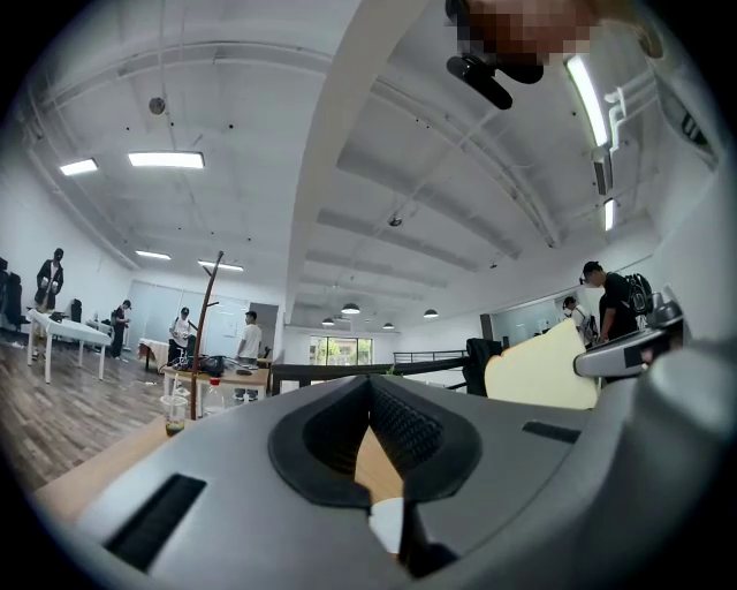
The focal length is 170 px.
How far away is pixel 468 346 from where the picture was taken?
52.14 inches

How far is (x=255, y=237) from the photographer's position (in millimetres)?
3975

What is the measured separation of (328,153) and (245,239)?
4.360m

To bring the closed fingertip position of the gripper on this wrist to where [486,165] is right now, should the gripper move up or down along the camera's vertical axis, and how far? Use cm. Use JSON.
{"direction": "up", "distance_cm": 194.7}

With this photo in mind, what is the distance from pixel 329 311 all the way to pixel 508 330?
687.5 centimetres

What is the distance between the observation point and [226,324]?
4386 mm

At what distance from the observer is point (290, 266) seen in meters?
2.270

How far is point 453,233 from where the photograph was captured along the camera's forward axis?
4.024 meters

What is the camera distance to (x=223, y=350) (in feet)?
13.617

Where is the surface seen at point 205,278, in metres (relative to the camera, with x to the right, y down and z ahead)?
(-5.159, -0.461, 4.337)

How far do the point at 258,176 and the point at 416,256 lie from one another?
4359 millimetres

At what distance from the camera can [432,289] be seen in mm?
7127

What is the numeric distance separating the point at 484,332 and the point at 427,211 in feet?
16.004

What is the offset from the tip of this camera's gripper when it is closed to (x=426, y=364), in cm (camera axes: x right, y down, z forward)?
(42.4, 48.0, 109.3)

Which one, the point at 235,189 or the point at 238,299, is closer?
the point at 235,189

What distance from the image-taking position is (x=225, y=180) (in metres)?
2.279

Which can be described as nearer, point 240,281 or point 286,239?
point 286,239

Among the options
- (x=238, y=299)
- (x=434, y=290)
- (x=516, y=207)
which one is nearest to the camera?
(x=516, y=207)

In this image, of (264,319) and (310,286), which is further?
(310,286)

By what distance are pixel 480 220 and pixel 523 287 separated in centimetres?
322.3

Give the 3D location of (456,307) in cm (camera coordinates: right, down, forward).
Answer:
(336.9, 54.6, 622.8)

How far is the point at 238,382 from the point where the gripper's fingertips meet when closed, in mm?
1821

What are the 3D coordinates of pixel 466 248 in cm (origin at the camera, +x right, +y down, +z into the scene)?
(288.3, -130.3, 462.5)

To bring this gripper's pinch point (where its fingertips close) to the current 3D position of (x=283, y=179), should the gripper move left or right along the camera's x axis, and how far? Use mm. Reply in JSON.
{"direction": "left", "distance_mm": 1458}

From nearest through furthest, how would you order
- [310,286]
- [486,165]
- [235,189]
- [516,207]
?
[486,165] < [235,189] < [516,207] < [310,286]

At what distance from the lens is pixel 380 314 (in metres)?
7.660

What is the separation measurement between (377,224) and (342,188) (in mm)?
1202
